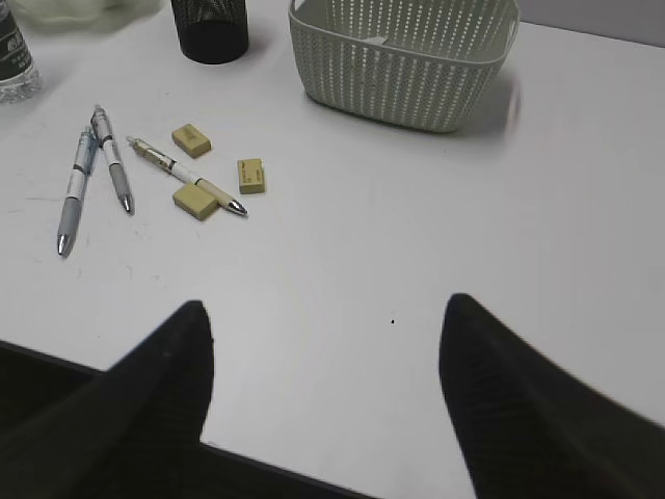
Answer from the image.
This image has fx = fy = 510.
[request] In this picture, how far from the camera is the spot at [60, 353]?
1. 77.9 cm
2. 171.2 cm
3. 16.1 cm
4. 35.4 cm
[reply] 4
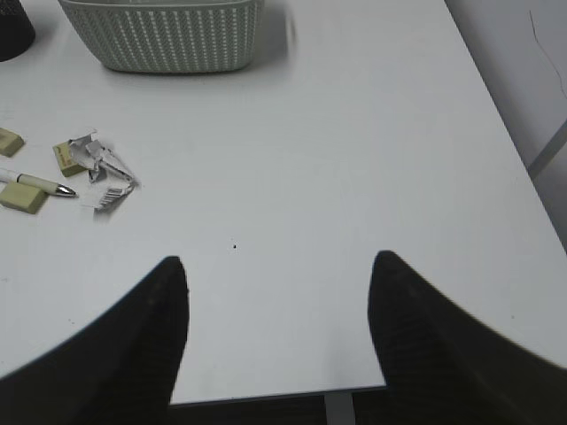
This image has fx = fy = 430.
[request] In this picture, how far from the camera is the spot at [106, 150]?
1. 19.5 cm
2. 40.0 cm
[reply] 2
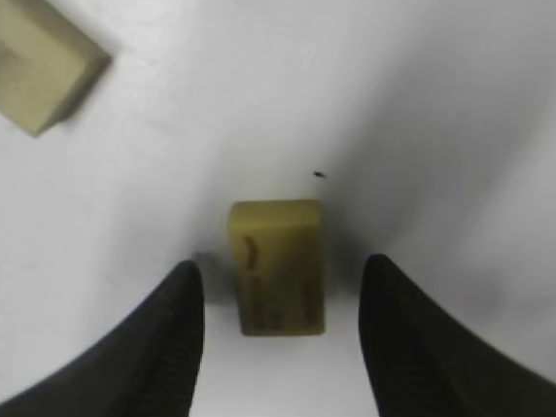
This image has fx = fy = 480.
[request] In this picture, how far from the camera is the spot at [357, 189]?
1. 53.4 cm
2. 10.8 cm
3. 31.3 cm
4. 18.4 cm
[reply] 2
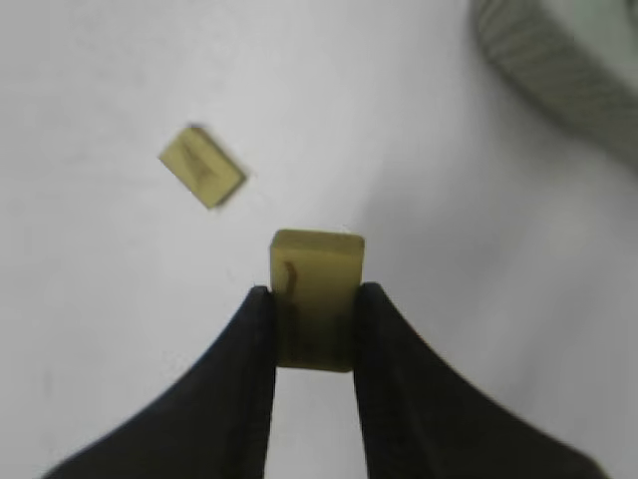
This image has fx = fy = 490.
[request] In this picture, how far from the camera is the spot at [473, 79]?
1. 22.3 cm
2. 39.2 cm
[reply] 1
